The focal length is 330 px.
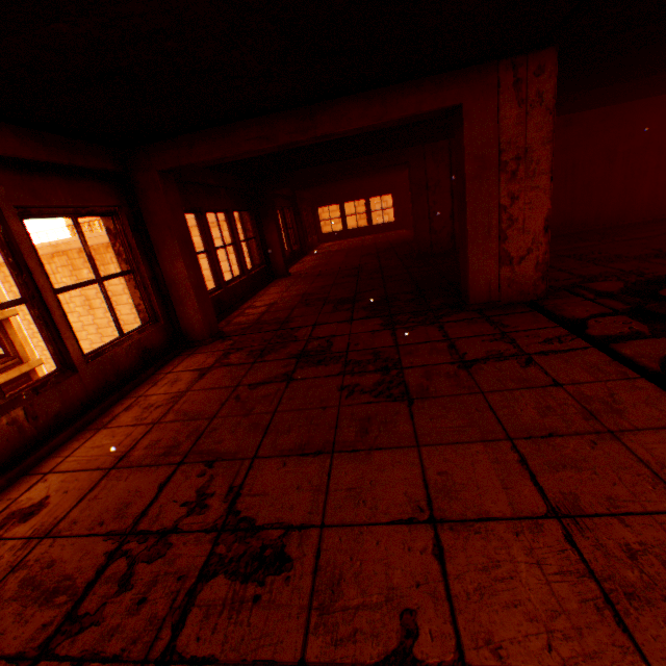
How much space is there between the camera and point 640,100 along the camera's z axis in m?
7.40

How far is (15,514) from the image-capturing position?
7.15 ft

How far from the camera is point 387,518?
1.68 m

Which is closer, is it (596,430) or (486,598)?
(486,598)

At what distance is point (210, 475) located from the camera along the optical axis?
7.27 ft

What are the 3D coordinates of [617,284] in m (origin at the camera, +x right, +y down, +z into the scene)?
(3.52, -0.60, 4.12)

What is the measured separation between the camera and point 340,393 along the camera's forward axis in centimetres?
291

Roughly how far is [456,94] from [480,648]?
4476 mm

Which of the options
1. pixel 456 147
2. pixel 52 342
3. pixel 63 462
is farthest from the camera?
pixel 456 147

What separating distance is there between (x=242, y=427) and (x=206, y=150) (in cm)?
336

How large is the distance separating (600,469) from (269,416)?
7.17ft

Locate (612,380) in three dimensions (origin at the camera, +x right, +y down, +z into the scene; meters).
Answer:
(2.04, 0.35, 2.43)

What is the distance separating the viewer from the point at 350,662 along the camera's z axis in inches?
46.1

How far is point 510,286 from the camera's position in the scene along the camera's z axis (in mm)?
4234

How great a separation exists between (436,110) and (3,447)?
511cm

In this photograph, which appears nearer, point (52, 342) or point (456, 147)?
point (52, 342)

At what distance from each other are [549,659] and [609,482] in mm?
932

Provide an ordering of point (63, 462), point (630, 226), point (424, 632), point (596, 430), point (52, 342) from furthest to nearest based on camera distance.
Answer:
point (630, 226), point (52, 342), point (63, 462), point (596, 430), point (424, 632)

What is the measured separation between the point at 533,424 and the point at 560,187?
27.7 feet

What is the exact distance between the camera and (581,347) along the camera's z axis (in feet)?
9.71

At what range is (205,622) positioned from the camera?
137 cm

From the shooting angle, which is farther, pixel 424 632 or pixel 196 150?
pixel 196 150

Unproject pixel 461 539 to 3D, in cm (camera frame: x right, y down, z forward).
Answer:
(58, 94, 151)
